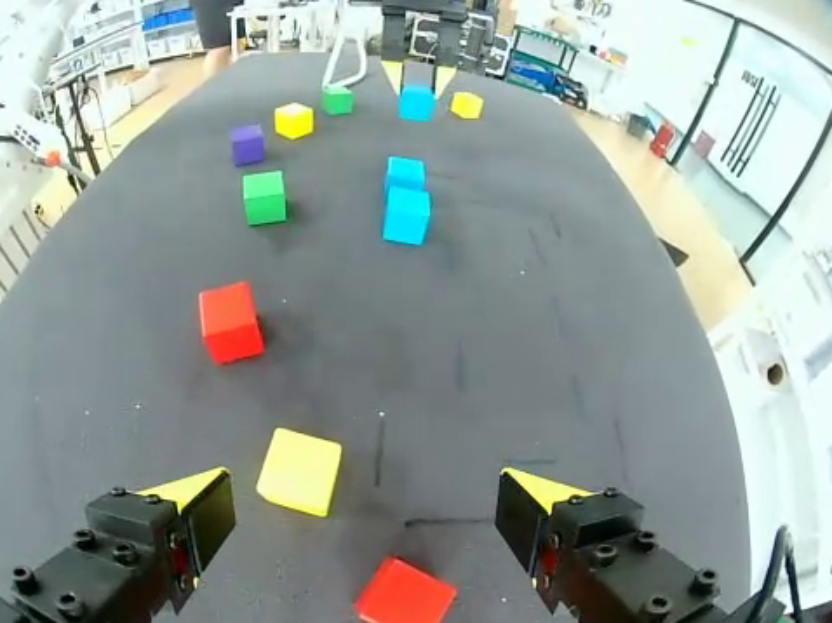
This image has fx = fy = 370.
Would the green cube at (265, 188) need a longer hook than the yellow cube at (303, 463) to pull it in to the camera?
A: yes
B: no
=> A
If this photo were printed mirror-reversed across a two-page spread, which page would the purple cube at (249, 148) be on, right or left?
A: left
B: right
=> B
If an object sitting exactly at the photo's centre swapped places with the purple cube at (249, 148), which way would that object move, left or right?
A: right
B: left
=> B
Which of the green cube at (265, 188) or the red cube at (230, 322) has the larger y coordinate if y increases downward in the image?
A: the red cube
B: the green cube
=> A
